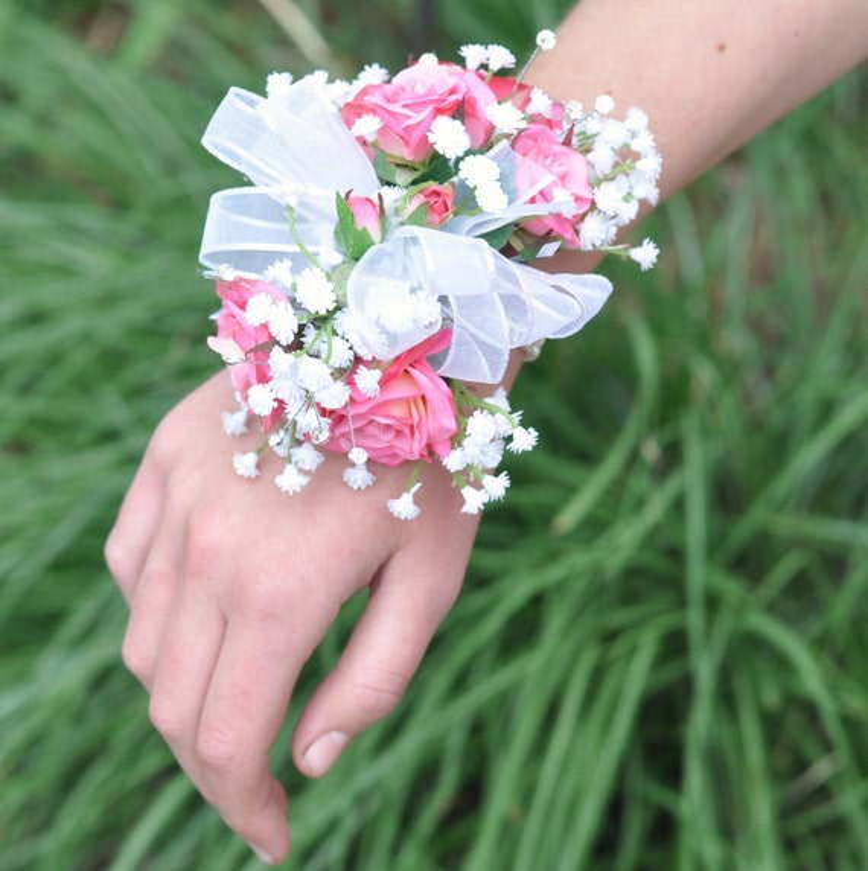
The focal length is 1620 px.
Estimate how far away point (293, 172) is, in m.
0.404
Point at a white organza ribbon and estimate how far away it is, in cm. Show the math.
Pixel: (404, 259)
Endpoints: (203, 137), (565, 335)
Size in the image = √((565 − 203)² + (335 − 137)²) = 413 px
Physical size ≈ 10.2 cm
Depth = focal length × physical size / size in the image = 1620 × 10.2 / 413 = 40.0 cm
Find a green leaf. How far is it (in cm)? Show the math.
Pixel: (351, 232)
Endpoints: (335, 194), (360, 258)
Size in the image = √((360 − 335)² + (258 − 194)²) = 69 px
Physical size ≈ 1.6 cm
Depth = focal length × physical size / size in the image = 1620 × 1.6 / 69 = 37.6 cm
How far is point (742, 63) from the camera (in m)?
0.439
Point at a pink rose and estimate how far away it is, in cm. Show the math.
Pixel: (422, 107)
Endpoints: (344, 121), (494, 95)
Size in the image = √((494 − 344)² + (121 − 95)²) = 152 px
Physical size ≈ 3.8 cm
Depth = focal length × physical size / size in the image = 1620 × 3.8 / 152 = 40.5 cm
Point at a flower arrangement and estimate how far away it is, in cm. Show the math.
Pixel: (407, 259)
Endpoints: (238, 469), (553, 35)
Size in the image = √((553 − 238)² + (469 − 35)²) = 536 px
Physical size ≈ 13.2 cm
Depth = focal length × physical size / size in the image = 1620 × 13.2 / 536 = 39.9 cm
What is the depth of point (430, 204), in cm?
39.3
